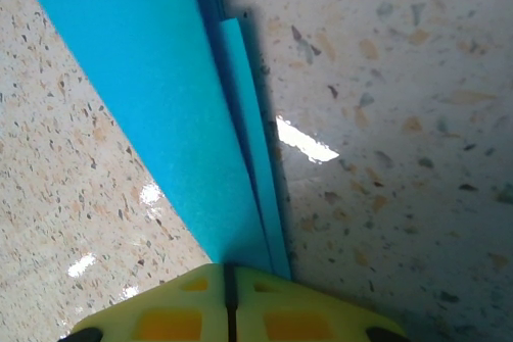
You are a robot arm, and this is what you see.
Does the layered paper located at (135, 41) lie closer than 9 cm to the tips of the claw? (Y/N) Y
